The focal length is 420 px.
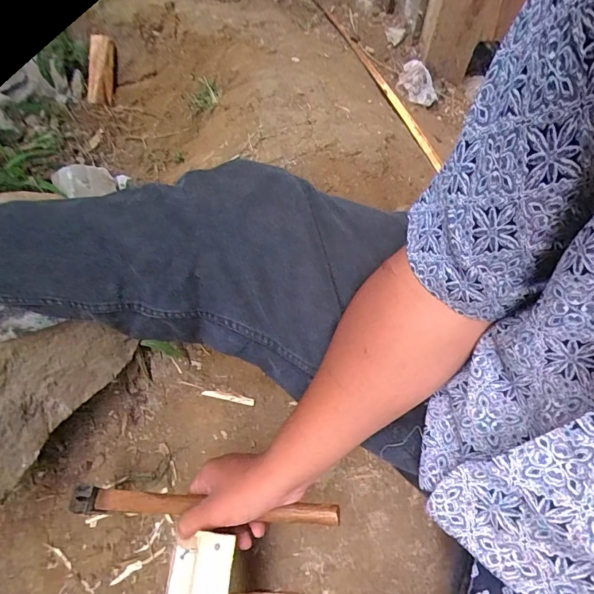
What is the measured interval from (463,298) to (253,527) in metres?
0.296

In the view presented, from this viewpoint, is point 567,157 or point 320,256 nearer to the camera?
point 567,157

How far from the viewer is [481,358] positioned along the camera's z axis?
1.030 ft

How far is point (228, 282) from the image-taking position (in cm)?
39.2

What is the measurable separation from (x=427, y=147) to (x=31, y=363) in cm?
74.5

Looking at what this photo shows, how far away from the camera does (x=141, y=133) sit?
2.752 ft

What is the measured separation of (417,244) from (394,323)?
62 millimetres

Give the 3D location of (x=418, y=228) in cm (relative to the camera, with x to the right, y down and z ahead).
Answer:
(9.2, -5.2, 31.9)

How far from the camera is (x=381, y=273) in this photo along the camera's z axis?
0.337m

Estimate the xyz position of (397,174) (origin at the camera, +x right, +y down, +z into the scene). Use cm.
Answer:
(18.3, -22.5, 77.0)

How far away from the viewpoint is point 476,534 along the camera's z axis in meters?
0.283

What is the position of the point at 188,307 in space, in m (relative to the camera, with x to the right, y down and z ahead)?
(-0.108, 0.011, 0.419)

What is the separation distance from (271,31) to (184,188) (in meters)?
0.816

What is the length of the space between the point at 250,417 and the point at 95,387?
205 millimetres

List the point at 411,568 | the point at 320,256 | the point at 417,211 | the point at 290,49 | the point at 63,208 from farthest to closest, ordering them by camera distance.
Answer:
the point at 290,49 → the point at 411,568 → the point at 63,208 → the point at 320,256 → the point at 417,211

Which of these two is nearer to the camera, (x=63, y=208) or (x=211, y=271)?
(x=211, y=271)

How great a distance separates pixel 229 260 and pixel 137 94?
72.8 cm

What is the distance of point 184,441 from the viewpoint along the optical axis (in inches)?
22.50

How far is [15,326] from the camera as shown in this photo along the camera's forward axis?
440mm

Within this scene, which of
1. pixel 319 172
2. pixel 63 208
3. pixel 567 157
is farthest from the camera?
pixel 319 172

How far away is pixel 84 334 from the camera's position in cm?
50.1

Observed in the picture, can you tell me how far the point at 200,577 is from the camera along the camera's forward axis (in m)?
0.362

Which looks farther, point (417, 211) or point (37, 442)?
point (37, 442)
